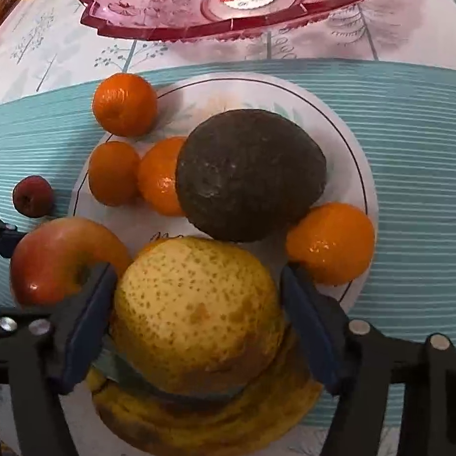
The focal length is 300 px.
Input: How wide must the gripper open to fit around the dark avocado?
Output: 6.2 centimetres
